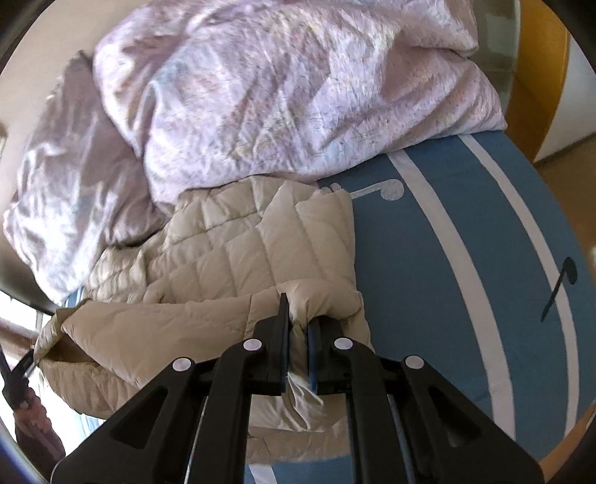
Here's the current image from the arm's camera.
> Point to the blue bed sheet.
x=440, y=283
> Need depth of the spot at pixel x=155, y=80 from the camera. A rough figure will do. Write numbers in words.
seventeen centimetres
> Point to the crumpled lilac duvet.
x=283, y=97
